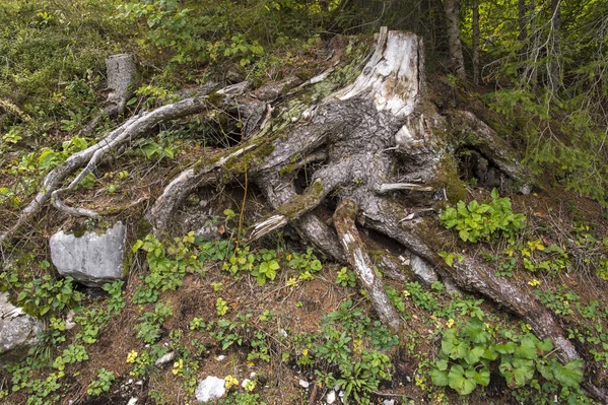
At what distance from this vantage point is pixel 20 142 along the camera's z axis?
16.5 ft

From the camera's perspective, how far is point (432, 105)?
4473mm

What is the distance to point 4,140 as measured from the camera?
4.95 meters

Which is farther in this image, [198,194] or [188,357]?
[198,194]

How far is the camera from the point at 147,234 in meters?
3.81

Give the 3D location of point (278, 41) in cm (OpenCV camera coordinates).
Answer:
(-36, -228, 518)

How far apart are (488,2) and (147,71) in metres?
5.46

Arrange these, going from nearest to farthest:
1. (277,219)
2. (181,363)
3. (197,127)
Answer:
(181,363)
(277,219)
(197,127)

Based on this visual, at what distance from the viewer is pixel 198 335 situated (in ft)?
11.3

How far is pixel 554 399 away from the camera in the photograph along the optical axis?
320 cm

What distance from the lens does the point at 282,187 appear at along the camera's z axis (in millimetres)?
4230

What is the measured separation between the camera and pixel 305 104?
4.47 m

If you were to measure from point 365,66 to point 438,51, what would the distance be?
1968mm

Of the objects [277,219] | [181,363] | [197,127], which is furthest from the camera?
[197,127]

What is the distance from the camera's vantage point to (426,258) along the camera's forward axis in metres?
3.98

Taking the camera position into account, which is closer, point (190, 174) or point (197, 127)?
point (190, 174)

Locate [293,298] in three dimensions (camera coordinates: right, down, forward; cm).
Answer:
(-10, 99, 374)

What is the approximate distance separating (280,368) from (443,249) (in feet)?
6.77

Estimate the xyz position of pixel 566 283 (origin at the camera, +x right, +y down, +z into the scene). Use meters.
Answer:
(2.78, 0.86, 3.87)

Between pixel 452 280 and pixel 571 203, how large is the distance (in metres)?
2.03

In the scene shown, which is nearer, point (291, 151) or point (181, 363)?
point (181, 363)

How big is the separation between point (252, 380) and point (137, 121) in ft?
10.5

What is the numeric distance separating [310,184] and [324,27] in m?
2.81
